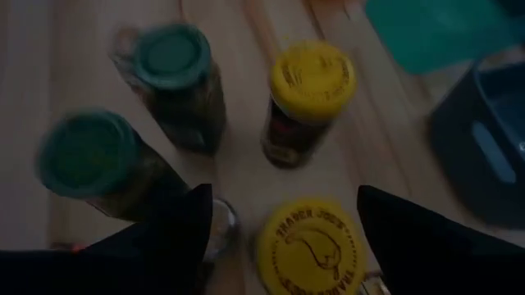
Input: Can you say whether moving the gripper left would take it away from the yellow-lidded jar located at [312, 79]? (yes/no)
Output: Yes
Input: In terms of the image's left and right, which way does the grey bin located at [477, 134] go to reach the yellow lid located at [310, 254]?
Output: left
Input: Okay, so there's the grey bin located at [477, 134]. Is the green-lidded jar located at [101, 168] farther from the camera than that, or closer?
Output: closer
Input: If the robot picked up the green-lidded jar located at [101, 168], which horizontal direction would it need to carry it to reach the yellow lid?
Output: right
Input: Image-space vertical direction needed to move the yellow lid onto the green-lidded jar located at [101, 168]: up or down?
Output: up
Input: Assuming the yellow-lidded jar located at [312, 79] stays put, should the yellow lid be carried down or up in the picture to reach it?
Output: up
